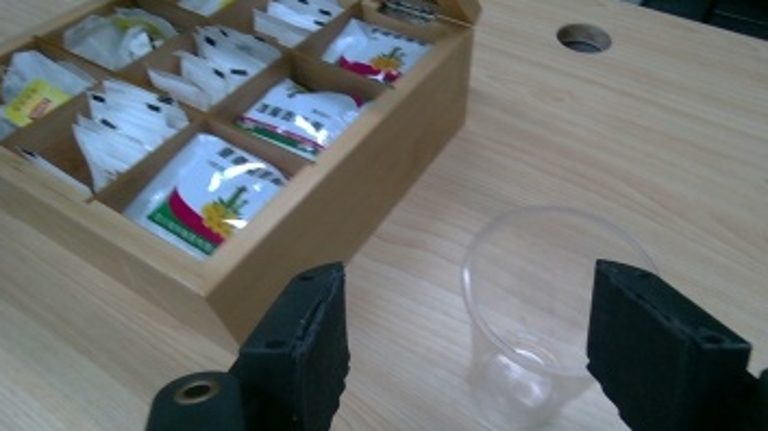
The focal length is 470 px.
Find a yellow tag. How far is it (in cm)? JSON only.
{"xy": [40, 96], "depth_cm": 26.4}
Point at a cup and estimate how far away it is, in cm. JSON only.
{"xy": [536, 251], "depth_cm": 19.4}
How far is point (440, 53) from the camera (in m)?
0.277
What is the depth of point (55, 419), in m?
0.226
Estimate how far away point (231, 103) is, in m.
0.253
